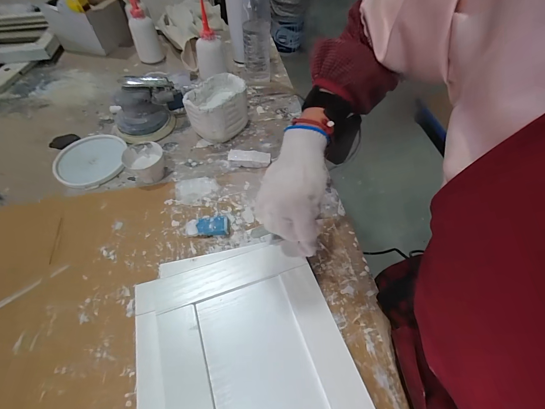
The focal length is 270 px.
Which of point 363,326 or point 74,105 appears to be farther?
point 74,105

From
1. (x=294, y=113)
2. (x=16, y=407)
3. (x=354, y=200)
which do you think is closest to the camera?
(x=16, y=407)

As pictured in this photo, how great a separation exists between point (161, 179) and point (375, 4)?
1.281ft

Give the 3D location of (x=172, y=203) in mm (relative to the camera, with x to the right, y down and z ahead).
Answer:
(-161, -2, 427)

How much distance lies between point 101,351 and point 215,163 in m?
0.320

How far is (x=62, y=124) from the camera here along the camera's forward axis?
21.13 inches

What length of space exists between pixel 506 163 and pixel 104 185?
0.515 metres

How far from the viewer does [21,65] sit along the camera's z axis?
2.156 ft

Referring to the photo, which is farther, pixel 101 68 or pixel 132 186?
pixel 101 68

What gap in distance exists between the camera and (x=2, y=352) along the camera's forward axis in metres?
0.303

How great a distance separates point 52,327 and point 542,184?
18.34 inches

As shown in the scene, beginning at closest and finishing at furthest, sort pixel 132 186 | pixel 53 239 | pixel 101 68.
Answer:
1. pixel 53 239
2. pixel 132 186
3. pixel 101 68

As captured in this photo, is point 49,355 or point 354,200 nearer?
point 49,355

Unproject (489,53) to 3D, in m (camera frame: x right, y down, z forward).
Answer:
(0.130, -0.090, 0.159)

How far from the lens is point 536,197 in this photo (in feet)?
0.415

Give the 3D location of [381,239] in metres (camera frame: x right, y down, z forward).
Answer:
(0.516, 0.167, 1.261)

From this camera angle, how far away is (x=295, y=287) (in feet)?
1.012

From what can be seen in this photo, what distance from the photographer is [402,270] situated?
0.362 metres

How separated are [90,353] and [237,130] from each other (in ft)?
1.337

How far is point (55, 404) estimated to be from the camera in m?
0.279

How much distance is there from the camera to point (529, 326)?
0.419 feet

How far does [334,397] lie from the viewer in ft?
0.822

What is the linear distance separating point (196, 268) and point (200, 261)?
10 millimetres
